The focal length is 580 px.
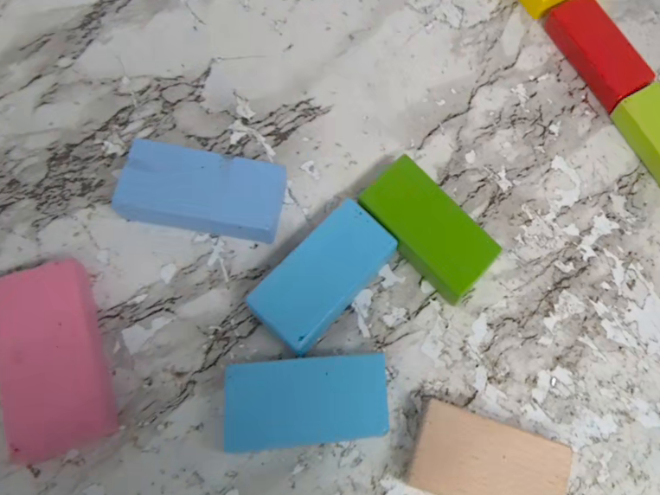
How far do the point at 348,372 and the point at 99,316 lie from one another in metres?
0.097

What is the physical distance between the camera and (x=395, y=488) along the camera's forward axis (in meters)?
0.228

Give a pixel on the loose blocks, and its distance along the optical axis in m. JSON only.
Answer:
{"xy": [323, 276], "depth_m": 0.240}

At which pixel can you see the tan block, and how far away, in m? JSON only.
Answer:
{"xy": [490, 463], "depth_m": 0.216}

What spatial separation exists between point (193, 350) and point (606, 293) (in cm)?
17.8

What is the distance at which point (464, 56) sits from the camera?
29.5 centimetres

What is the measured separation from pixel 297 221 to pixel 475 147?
92mm

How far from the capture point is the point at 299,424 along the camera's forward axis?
222mm

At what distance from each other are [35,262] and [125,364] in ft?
0.172

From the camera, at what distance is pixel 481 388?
0.784 feet

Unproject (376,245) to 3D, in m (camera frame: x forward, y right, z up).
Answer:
(0.244, 0.021, 0.001)

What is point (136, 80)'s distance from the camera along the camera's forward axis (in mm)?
285

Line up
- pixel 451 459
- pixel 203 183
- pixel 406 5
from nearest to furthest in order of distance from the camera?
pixel 451 459 → pixel 203 183 → pixel 406 5

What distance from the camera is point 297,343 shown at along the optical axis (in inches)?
9.11

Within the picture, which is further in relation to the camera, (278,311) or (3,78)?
(3,78)

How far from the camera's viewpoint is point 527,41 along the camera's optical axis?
30.0 cm

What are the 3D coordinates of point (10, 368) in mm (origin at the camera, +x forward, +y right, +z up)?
(229, -102, -37)

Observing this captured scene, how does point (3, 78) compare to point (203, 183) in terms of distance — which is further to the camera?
point (3, 78)

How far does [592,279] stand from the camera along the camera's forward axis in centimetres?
25.4
